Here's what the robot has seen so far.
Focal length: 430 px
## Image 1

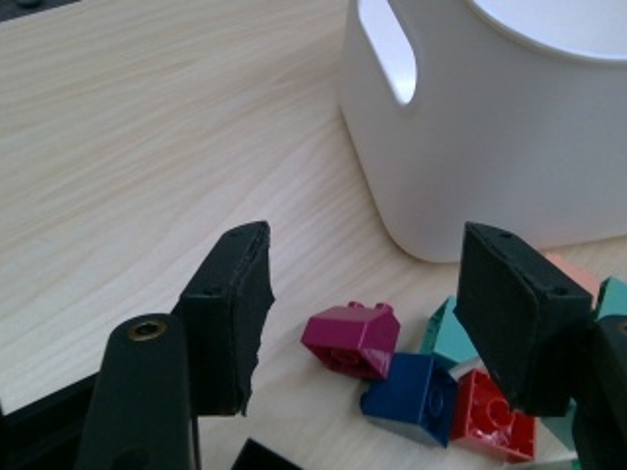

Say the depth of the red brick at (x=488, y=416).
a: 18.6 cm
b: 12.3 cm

a

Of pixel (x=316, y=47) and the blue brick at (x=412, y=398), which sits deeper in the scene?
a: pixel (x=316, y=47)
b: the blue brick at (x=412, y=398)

a

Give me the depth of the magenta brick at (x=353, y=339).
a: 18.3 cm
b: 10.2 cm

a

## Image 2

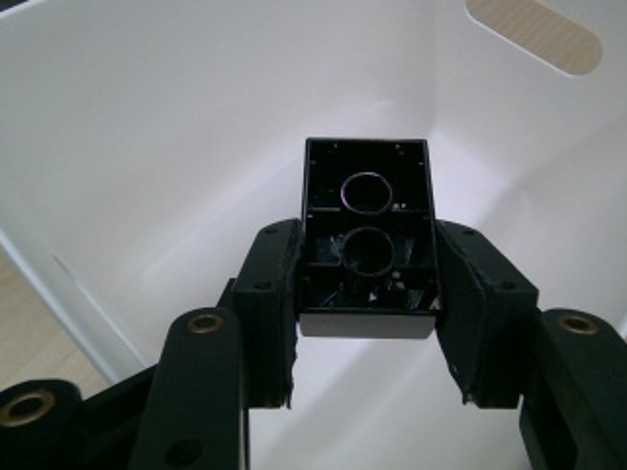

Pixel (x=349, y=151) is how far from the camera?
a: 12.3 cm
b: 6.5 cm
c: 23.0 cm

a

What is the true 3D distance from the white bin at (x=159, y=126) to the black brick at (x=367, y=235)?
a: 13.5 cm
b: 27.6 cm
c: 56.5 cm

a

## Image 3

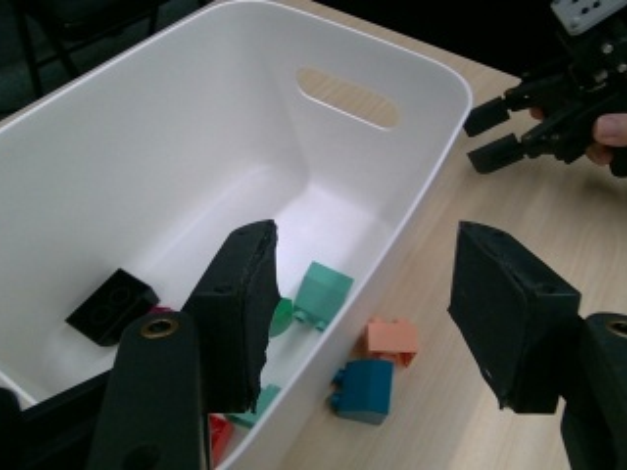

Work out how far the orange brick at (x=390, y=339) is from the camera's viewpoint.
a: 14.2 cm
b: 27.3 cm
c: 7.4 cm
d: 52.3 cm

b

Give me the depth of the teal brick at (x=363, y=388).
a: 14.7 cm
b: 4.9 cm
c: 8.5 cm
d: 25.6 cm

d

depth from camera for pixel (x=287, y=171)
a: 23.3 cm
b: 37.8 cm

b

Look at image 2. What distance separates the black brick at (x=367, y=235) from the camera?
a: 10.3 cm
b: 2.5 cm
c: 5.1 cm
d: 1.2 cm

a

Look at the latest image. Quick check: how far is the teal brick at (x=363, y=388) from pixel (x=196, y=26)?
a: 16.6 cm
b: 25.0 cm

b

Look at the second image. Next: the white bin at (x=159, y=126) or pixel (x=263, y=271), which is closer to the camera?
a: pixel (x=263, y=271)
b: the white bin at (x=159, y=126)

a

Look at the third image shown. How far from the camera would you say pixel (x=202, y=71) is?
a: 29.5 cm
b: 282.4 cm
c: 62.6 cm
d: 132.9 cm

a

